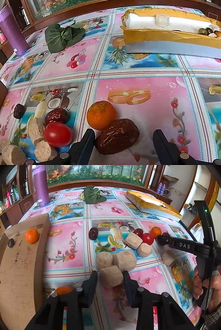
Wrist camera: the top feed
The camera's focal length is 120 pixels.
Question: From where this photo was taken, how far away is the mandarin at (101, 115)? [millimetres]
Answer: It's roughly 120 millimetres from the lens.

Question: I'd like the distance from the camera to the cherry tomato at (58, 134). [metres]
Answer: It's about 0.112 metres away.

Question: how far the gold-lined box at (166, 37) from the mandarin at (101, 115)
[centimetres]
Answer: About 14.9 centimetres apart.

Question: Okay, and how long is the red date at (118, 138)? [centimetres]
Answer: 4.4 centimetres.

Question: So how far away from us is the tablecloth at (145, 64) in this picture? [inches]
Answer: Its depth is about 7.5 inches.

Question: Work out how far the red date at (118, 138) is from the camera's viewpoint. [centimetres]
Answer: The camera is 10.7 centimetres from the red date at (118, 138).

